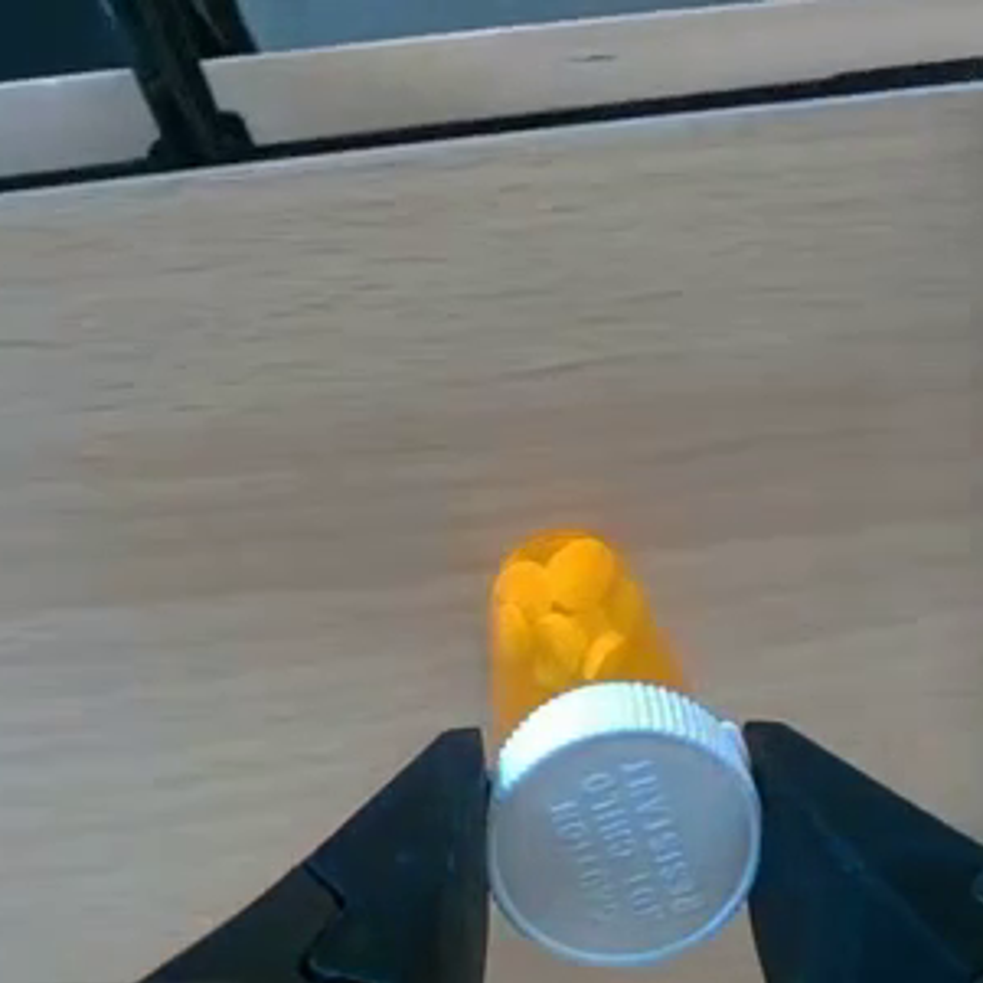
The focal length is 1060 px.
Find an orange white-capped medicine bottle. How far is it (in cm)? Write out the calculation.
Pixel: (625, 805)
Endpoints: (498, 747), (742, 747)
Size in pixels = 742 - 498 = 244 px
Physical size ≈ 2.2 cm
Depth = focal length · physical size / size in pixels = 1060 · 2.2 / 244 = 9.6 cm
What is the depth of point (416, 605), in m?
0.16
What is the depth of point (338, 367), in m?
0.15
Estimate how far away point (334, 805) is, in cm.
16.5
